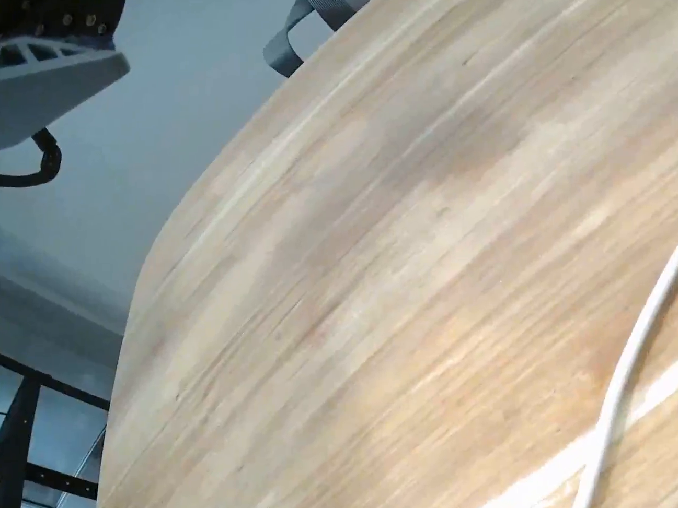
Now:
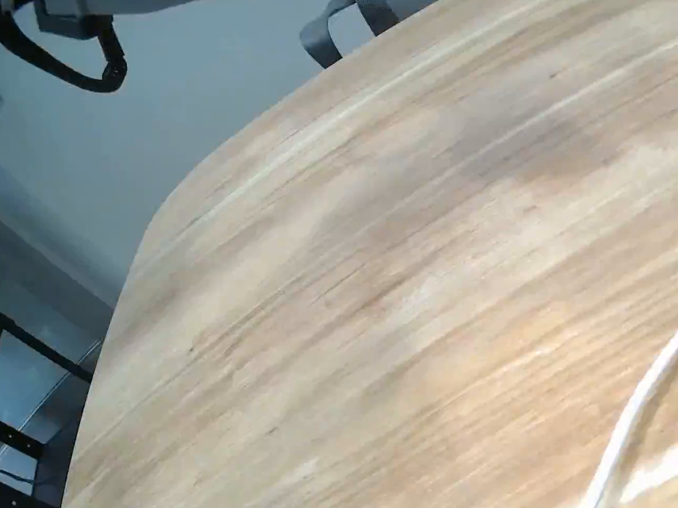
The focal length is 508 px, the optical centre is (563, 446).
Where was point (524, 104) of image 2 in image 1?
[438, 99]
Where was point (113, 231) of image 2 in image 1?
[129, 272]
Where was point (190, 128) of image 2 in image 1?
[183, 161]
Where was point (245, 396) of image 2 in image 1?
[219, 436]
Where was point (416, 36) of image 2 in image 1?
[351, 42]
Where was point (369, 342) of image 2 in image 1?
[311, 371]
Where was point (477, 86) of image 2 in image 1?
[398, 87]
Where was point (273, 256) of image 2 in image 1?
[234, 295]
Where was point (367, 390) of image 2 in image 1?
[311, 419]
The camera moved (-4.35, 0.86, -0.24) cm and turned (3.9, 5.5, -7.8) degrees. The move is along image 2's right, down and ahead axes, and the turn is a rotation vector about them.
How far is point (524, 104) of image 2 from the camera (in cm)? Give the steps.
Same point in image 1: (438, 99)
Lens distortion: too large to triangulate
Estimated depth ≈ 25.2 cm
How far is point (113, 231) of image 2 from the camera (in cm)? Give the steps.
Same point in image 1: (129, 272)
Lens distortion: too large to triangulate
Estimated depth ≈ 128.3 cm
